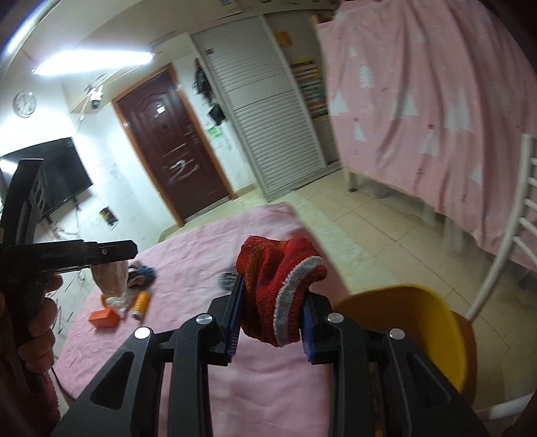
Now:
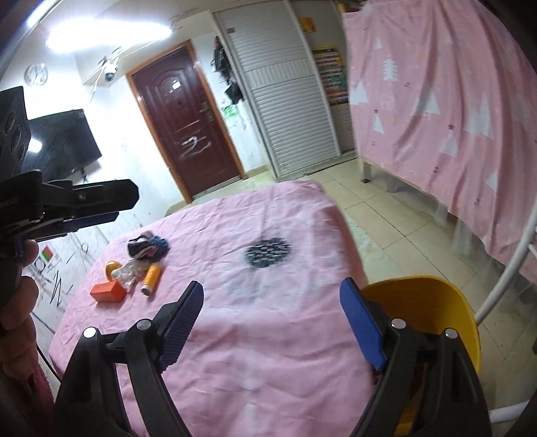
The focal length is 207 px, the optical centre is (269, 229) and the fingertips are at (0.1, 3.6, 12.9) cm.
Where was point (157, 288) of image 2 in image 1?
[146, 313]
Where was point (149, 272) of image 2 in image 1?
[138, 299]
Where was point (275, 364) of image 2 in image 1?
[239, 377]
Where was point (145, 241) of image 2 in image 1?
[134, 271]
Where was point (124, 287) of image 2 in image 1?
[118, 314]
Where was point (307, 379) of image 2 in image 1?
[267, 389]
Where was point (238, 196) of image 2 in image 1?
[216, 223]
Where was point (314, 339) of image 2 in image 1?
[272, 354]
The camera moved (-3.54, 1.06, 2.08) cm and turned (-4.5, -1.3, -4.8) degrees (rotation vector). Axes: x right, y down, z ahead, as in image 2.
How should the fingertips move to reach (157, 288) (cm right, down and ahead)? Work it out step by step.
Match in image 1: (146, 313)
Lens distortion: too large to triangulate
Depth by eye ≈ 24.6 cm
Right of the camera ≈ -15.5 cm
Down from the camera ≈ 8.1 cm
Offset = (right, down, depth) − fingertips = (-15.5, 8.1, 24.6) − (0.1, 3.6, 12.9) = (-15.6, 4.5, 11.7) cm
Between the fingers? no
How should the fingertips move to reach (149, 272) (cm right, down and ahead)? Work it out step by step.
Match in image 1: (138, 299)
Lens distortion: too large to triangulate
Depth by eye ≈ 25.6 cm
Right of the camera ≈ -17.4 cm
Down from the camera ≈ 6.1 cm
Offset = (right, down, depth) − fingertips = (-17.4, 6.1, 25.6) − (0.1, 3.6, 12.9) = (-17.5, 2.5, 12.7) cm
Between the fingers? no
